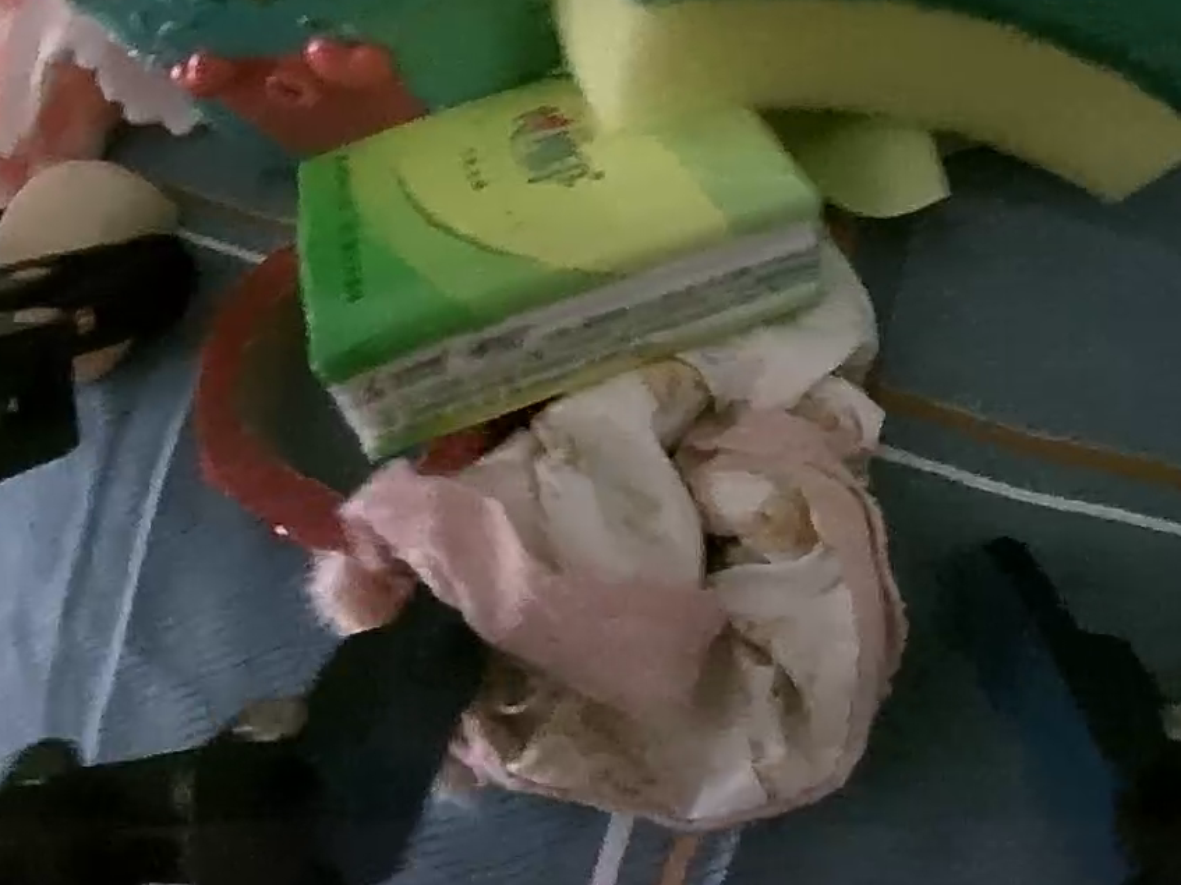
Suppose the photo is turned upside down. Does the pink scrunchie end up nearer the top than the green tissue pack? yes
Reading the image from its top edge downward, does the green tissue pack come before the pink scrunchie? yes
